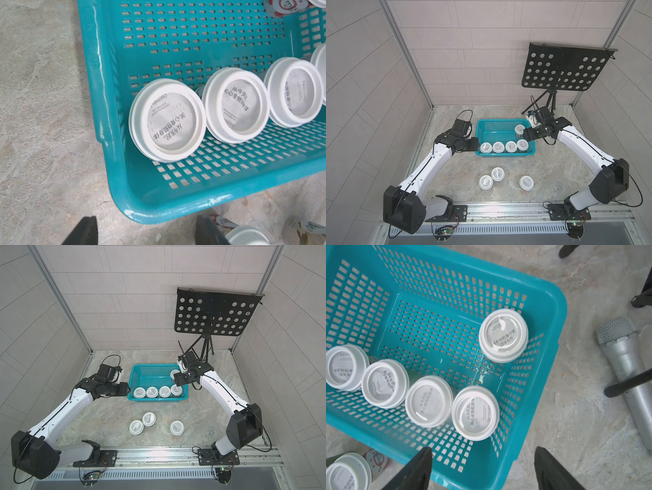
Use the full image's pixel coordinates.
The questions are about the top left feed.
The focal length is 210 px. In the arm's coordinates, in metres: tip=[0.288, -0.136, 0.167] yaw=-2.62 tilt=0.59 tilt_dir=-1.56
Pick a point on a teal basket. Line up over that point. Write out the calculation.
Teal basket: at (96, 45)
Where the gripper would land: (125, 186)
Offset right in the image ≈ -0.020 m
Offset up in the image ≈ 0.089 m
Image right, in the arm's axes = (cos(yaw), sin(yaw)) = (cos(-2.62), sin(-2.62)) = (-0.867, -0.498)
Image up, in the arm's axes = (-sin(yaw), cos(yaw)) = (0.498, -0.867)
Move = offset right · image right + offset up · image up = -0.020 · (-0.867, -0.498) + 0.089 · (0.498, -0.867) = (0.062, -0.067) m
Goal = tip + move = (0.288, -0.136) + (0.062, -0.067) = (0.350, -0.203) m
Distance to move = √(0.062² + (-0.067)²) = 0.091 m
Lined up before the move (within 0.02 m)? 0.091 ≥ 0.02, so no
